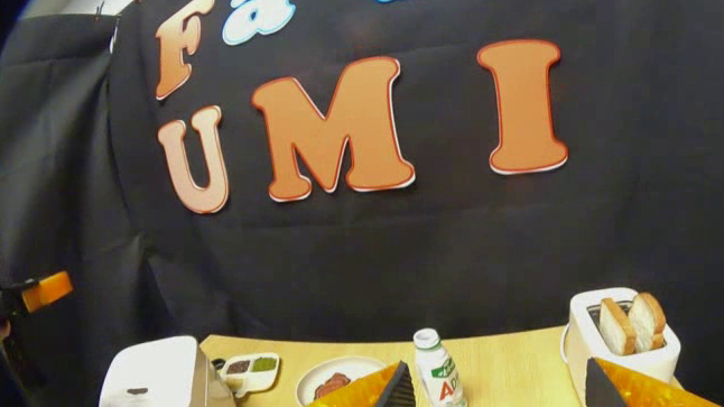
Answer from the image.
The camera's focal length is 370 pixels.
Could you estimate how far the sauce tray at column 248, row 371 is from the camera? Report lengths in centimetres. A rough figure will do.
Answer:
76 cm.
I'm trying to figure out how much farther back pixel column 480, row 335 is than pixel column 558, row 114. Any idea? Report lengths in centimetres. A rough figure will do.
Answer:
18 cm.
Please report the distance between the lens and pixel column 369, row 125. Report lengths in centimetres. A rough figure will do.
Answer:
74 cm.
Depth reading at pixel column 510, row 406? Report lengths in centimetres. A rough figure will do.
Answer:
46 cm.
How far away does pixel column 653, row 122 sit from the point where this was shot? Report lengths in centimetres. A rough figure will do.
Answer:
52 cm.
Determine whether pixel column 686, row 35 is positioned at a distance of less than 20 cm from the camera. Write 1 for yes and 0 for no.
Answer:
0
